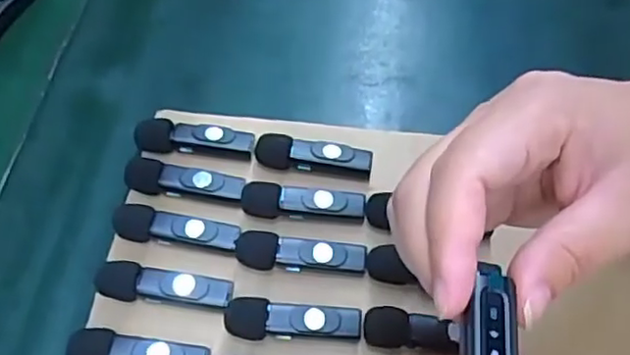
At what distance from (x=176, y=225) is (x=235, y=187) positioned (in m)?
0.037

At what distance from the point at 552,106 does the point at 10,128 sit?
1.078ft

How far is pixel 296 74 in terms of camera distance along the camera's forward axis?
403mm

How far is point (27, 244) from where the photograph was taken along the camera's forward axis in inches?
13.41

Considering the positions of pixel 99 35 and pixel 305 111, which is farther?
pixel 99 35

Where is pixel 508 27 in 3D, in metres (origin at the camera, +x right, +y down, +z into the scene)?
(0.129, -0.099, 0.427)

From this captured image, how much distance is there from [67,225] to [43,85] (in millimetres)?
115

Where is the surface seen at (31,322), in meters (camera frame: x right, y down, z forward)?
(-0.141, 0.072, 0.319)

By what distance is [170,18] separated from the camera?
1.434 ft

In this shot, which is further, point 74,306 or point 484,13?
point 484,13

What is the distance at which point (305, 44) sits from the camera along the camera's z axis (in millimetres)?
414

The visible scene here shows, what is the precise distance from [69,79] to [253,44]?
0.119m

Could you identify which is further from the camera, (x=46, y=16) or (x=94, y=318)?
(x=46, y=16)

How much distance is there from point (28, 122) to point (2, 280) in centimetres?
11.0

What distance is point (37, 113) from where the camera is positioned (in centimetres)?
39.9

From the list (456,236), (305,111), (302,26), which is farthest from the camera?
(302,26)

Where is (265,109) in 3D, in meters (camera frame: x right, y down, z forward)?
(-0.030, -0.041, 0.385)

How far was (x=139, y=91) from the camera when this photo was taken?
1.299 ft

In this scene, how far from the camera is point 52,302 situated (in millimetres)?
323

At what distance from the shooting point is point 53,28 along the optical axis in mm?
446

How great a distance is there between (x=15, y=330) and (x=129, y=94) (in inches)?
6.01

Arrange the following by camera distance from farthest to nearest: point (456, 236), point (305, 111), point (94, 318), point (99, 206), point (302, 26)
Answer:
1. point (302, 26)
2. point (305, 111)
3. point (99, 206)
4. point (94, 318)
5. point (456, 236)

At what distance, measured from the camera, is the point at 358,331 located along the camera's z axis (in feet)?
0.999
